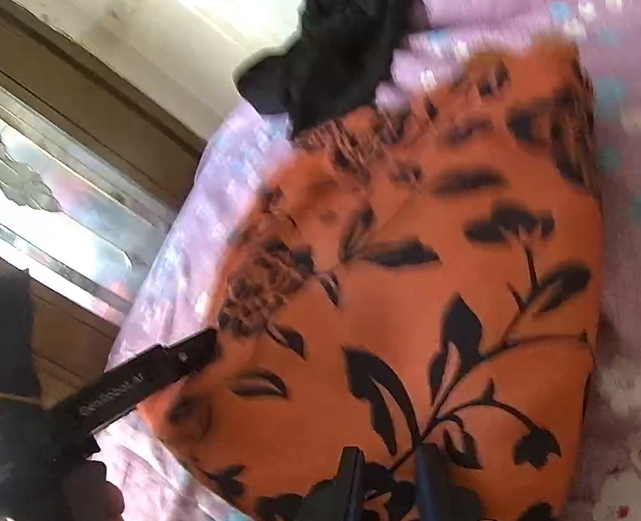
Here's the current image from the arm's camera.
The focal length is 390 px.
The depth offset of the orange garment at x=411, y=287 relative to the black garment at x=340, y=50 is -304 mm.
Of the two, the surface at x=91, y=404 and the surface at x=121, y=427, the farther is the surface at x=121, y=427.
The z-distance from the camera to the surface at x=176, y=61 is 1056 mm.
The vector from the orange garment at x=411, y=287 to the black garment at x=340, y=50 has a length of 412 mm.
